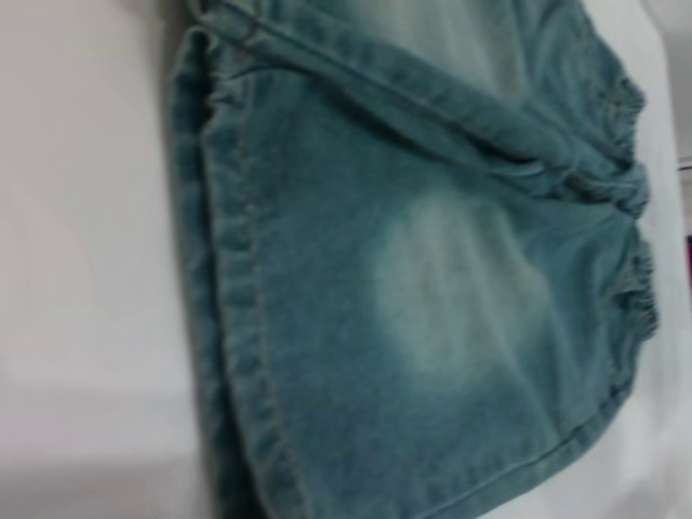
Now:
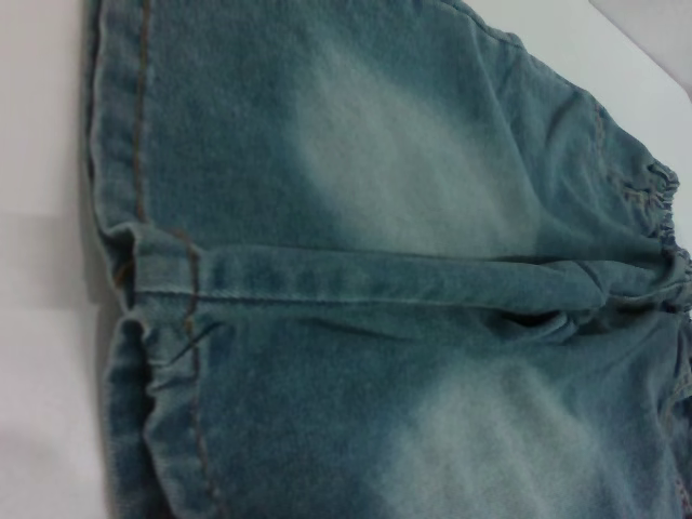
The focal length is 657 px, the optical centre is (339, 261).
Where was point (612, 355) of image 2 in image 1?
[570, 225]
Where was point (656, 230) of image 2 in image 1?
[620, 141]
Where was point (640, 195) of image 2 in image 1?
[611, 106]
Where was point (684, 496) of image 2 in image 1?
[613, 371]
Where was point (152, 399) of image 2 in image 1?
[211, 109]
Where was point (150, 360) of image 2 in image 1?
[212, 73]
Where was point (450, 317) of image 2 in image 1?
[448, 132]
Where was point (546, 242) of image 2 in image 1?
[529, 111]
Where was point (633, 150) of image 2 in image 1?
[610, 62]
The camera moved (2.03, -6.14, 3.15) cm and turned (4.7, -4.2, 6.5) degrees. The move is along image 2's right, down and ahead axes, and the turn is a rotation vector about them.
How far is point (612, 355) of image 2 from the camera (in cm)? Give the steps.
Match in image 1: (570, 225)
Lens distortion: small
Without the rotation = (570, 225) rotated by (-4.7, 4.2, -6.5) degrees = (622, 249)
Parallax in y = 249 − 355 = -106 px
Pixels from centre = 249 − 261 = -12 px
Depth = (focal length × move down − pixels from centre × move ahead) / parallax = (657 × (-6.14) − (-12) × 3.15) / (-106) = (-4033.98 − (-37.8)) / (-106) = -3996.18 / (-106) = 37.7 cm
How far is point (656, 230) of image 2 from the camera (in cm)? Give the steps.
Match in image 1: (620, 141)
Lens distortion: small
Without the rotation = (620, 141) rotated by (-4.7, 4.2, -6.5) degrees = (662, 159)
Parallax in y = 159 − 230 = -71 px
Pixels from centre = 159 − 261 = -102 px
Depth = (focal length × move down − pixels from centre × move ahead) / parallax = (657 × (-6.14) − (-102) × 3.15) / (-71) = (-4033.98 − (-321.3)) / (-71) = -3712.68 / (-71) = 52.3 cm
